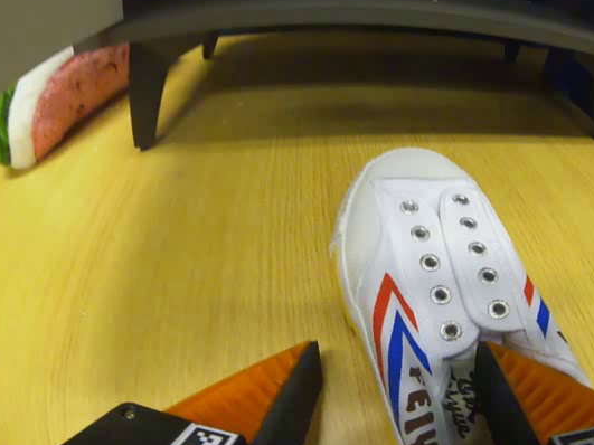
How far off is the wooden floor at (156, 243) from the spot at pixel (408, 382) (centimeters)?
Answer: approx. 17.2 cm
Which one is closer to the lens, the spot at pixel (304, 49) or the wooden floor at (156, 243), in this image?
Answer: the wooden floor at (156, 243)
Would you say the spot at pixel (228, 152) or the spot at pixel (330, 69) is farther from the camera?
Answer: the spot at pixel (330, 69)
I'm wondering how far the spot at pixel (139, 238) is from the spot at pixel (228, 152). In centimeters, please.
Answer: approx. 10.4 cm
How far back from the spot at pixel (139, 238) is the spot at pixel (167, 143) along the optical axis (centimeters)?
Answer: approx. 7.1 cm
